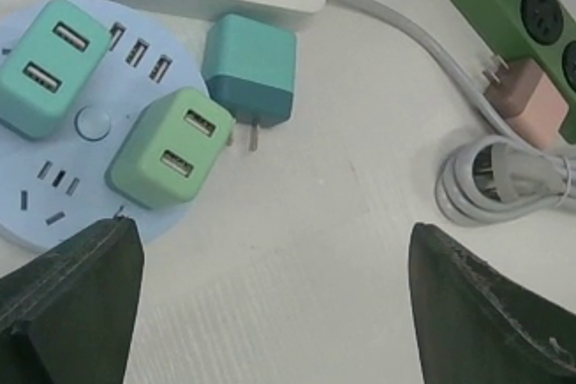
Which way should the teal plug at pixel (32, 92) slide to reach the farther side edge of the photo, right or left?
Right
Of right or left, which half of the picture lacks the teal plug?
Right
